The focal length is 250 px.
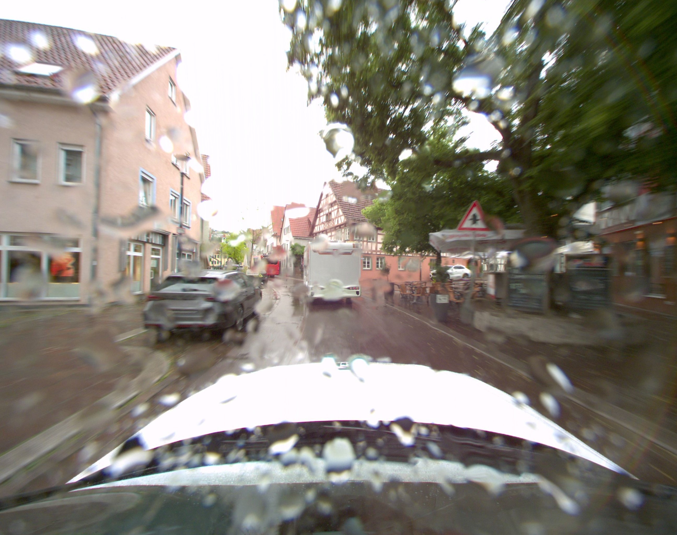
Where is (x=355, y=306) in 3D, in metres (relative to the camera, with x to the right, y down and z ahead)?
(0.50, 1.63, 10.33)

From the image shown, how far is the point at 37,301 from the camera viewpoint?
7750 mm

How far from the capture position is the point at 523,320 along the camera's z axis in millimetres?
5108

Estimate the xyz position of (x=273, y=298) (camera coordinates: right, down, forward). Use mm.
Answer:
(-3411, 1594, 12461)

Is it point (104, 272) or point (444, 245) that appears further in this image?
point (444, 245)

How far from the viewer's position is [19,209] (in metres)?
7.66

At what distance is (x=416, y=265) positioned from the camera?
26.7 meters

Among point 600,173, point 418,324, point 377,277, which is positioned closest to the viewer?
point 600,173

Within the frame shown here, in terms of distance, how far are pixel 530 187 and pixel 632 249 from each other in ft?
23.6

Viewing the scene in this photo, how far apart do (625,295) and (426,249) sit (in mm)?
7830

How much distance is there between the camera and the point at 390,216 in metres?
14.0

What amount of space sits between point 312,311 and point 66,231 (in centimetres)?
825

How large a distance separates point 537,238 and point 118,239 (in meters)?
12.7

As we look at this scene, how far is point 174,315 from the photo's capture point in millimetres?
4928

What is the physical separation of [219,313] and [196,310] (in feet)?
1.39

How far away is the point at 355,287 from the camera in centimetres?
1045

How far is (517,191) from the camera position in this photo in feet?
21.2

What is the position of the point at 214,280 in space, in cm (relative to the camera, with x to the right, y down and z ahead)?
(-272, 31, 534)

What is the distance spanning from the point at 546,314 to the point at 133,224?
42.2 feet

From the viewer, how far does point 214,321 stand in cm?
507

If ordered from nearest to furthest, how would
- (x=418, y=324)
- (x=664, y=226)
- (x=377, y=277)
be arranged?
(x=418, y=324) < (x=664, y=226) < (x=377, y=277)

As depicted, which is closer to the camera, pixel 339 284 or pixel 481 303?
pixel 481 303
